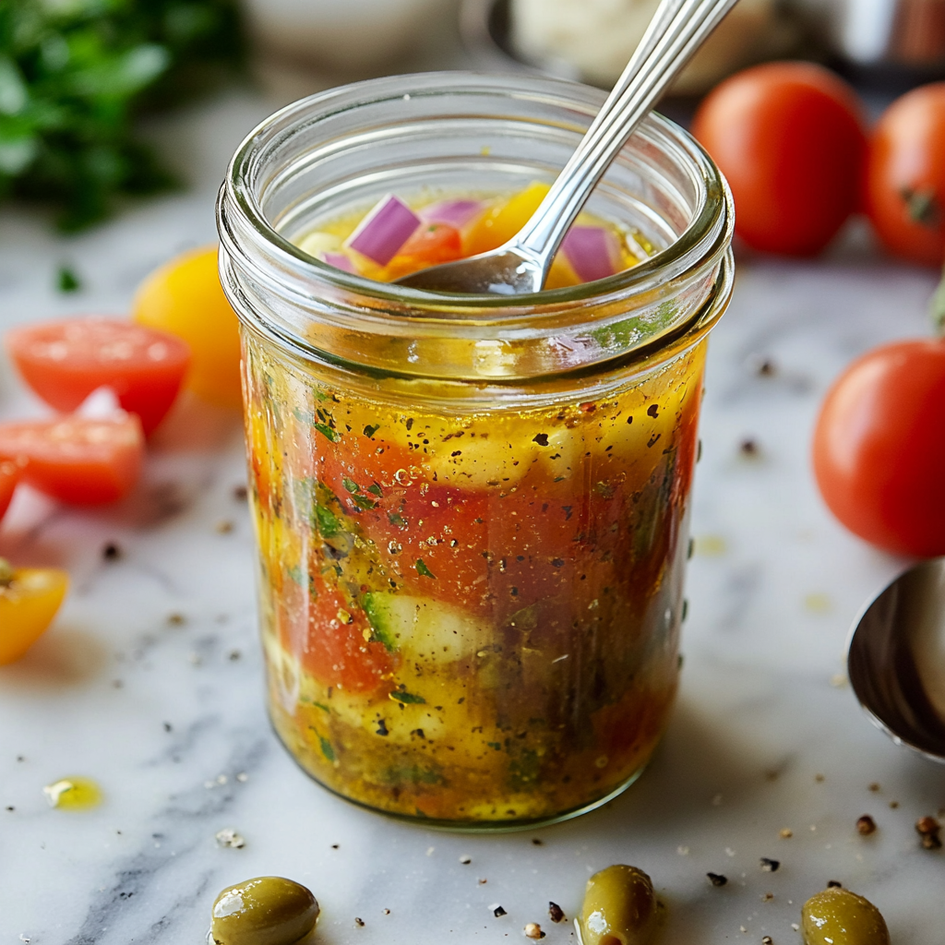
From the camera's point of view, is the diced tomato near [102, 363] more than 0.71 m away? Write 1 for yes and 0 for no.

0

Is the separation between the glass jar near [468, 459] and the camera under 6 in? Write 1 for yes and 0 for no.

0

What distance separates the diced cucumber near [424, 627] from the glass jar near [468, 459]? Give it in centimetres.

approx. 3.1 cm

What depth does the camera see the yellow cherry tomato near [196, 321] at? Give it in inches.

approx. 17.0 in

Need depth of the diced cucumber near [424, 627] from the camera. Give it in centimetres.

approx. 31.3 cm

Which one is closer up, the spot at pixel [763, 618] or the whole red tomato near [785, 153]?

the spot at pixel [763, 618]

